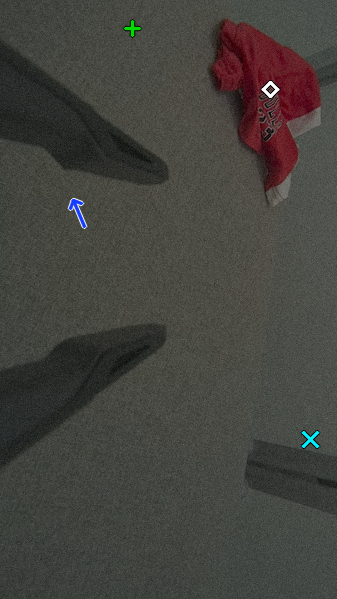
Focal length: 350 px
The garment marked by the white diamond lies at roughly 36 centimetres from the camera.
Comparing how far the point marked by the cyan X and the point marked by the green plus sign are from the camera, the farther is the point marked by the cyan X.
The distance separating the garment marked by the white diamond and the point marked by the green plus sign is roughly 19 centimetres.
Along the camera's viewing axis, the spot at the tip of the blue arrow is 21 centimetres out.
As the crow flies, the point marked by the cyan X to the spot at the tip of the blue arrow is 57 centimetres.
